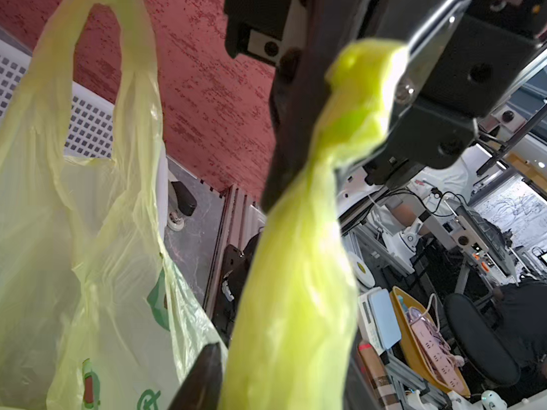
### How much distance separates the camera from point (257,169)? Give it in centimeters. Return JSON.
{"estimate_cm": 86.9}

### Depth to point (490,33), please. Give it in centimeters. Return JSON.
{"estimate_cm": 9.8}

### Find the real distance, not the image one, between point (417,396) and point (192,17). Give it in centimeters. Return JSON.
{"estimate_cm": 98.7}

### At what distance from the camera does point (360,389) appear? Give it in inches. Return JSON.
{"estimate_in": 3.1}

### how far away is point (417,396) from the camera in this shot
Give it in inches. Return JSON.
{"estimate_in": 34.8}

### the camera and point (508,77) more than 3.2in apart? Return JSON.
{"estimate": true}

